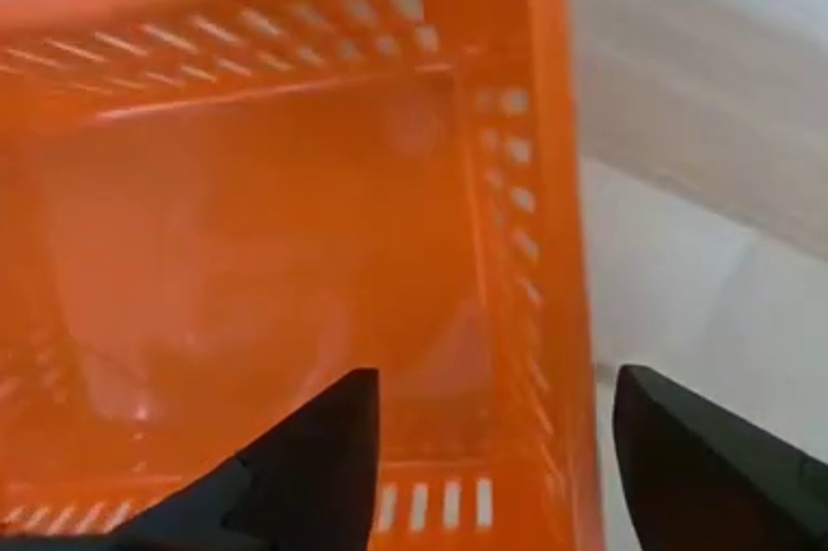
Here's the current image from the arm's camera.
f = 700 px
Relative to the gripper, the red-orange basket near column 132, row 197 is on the left.
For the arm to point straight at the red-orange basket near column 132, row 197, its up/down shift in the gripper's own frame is 1.8 centimeters up.
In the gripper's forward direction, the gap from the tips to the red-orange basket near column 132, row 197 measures 5.4 centimeters.
